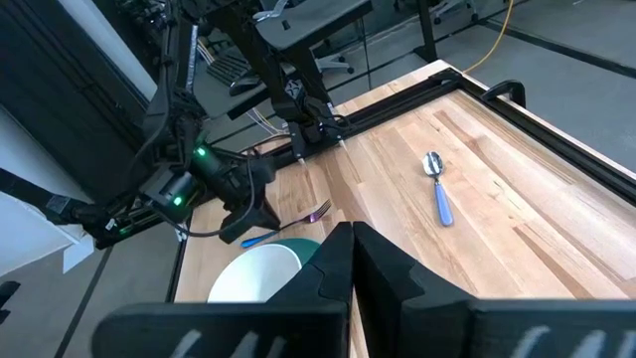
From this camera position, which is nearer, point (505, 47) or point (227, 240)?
point (227, 240)

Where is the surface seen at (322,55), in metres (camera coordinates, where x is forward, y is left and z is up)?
(3.758, 0.021, 1.451)

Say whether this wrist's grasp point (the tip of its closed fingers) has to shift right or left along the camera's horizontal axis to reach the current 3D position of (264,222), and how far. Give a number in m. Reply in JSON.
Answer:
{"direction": "left", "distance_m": 0.100}

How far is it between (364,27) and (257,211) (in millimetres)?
3814

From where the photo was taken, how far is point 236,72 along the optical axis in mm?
1300

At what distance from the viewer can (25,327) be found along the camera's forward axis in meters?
2.28

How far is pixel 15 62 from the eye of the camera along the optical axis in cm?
220.1

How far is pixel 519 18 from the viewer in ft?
9.73

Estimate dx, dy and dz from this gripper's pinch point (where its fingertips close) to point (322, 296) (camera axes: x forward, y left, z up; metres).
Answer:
(-0.049, 0.011, -0.003)

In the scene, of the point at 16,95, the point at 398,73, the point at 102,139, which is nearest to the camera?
the point at 16,95

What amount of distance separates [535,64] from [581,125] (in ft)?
2.68

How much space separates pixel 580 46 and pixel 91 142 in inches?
150.60

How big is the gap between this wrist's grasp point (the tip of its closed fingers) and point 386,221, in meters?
0.46

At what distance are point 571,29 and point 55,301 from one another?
175.57 inches

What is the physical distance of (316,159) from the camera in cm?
78.4

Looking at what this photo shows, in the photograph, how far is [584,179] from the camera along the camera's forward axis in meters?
0.47

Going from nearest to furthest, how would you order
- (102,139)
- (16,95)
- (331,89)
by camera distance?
(16,95) → (102,139) → (331,89)

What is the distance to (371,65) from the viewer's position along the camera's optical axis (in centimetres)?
336.6

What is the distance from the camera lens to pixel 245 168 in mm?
502

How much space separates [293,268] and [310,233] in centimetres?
13.3

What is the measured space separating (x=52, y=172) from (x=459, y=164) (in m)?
3.22

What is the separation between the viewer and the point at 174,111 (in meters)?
0.43

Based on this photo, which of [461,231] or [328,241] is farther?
[461,231]

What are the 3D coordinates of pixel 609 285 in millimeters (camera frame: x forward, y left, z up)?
(367, -326, -121)

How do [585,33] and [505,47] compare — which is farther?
[505,47]

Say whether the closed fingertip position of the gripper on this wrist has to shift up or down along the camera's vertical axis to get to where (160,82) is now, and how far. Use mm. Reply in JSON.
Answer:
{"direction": "up", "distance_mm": 152}

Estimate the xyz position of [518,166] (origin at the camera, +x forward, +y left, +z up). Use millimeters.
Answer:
(538, -324, 23)
